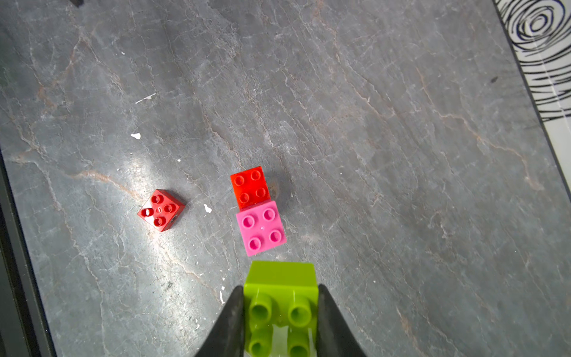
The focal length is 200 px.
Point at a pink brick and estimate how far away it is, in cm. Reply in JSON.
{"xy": [260, 225], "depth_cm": 15.3}
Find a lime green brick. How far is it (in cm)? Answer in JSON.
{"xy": [280, 286], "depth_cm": 8.3}
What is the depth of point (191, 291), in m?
0.23
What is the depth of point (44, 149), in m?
0.22
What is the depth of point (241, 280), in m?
0.24
